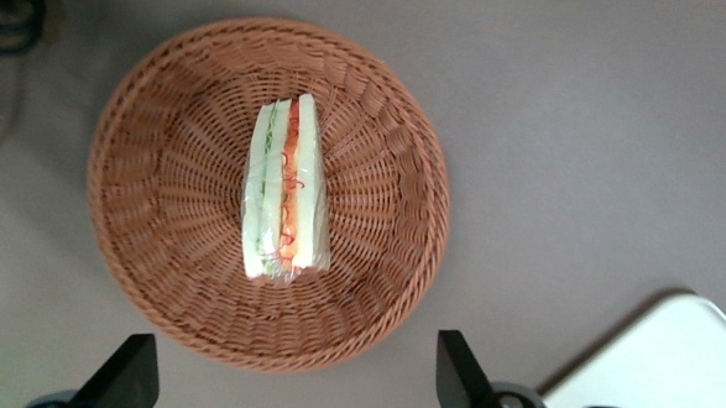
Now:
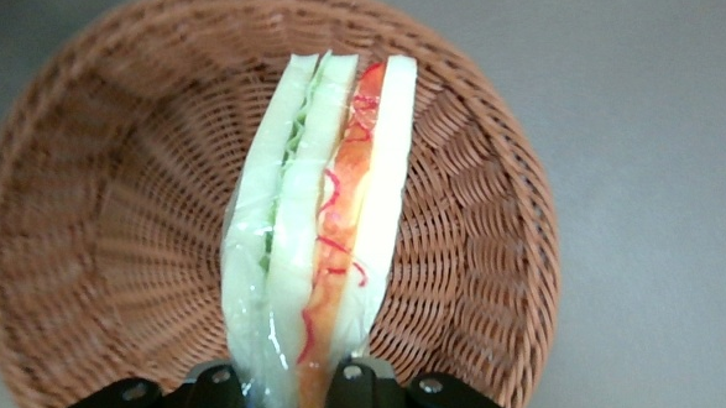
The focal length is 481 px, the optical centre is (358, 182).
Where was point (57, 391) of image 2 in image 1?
[143, 281]
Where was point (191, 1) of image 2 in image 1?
[210, 36]
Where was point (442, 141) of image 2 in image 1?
[376, 113]
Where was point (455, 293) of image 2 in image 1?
[394, 214]
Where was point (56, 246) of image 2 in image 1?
[135, 192]
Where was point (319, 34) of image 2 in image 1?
[290, 49]
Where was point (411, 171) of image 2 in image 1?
[358, 133]
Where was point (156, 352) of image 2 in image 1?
[201, 260]
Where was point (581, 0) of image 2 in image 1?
[470, 12]
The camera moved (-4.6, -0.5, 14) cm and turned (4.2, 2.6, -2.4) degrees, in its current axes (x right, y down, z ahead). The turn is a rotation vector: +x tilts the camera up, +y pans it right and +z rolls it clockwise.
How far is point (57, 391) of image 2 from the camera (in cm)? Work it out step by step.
Match in image 1: (143, 281)
Lens distortion: small
Without the rotation = (143, 281) rotated by (-4.2, -2.6, 2.4) degrees = (107, 311)
Disparity in y = 311 - 391 = -80 px
Pixels from centre = 311 - 182 = 129 px
Depth = (focal length * move down - pixels from centre * move ahead) / disparity = (481 * (-0.5) - 129 * 14) / (-80) = (-240.5 - 1806) / (-80) = -2046.5 / (-80) = 25.6 cm
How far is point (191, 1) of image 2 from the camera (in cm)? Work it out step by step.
Match in image 1: (210, 36)
Lens distortion: small
Without the rotation = (210, 36) rotated by (-4.2, -2.6, 2.4) degrees = (194, 65)
Disparity in y = 65 - 1 = 64 px
Pixels from centre = 65 - 182 = -117 px
Depth = (focal length * move down - pixels from centre * move ahead) / disparity = (481 * (-0.5) - (-117) * 14) / 64 = (-240.5 - (-1638)) / 64 = 1397.5 / 64 = 21.8 cm
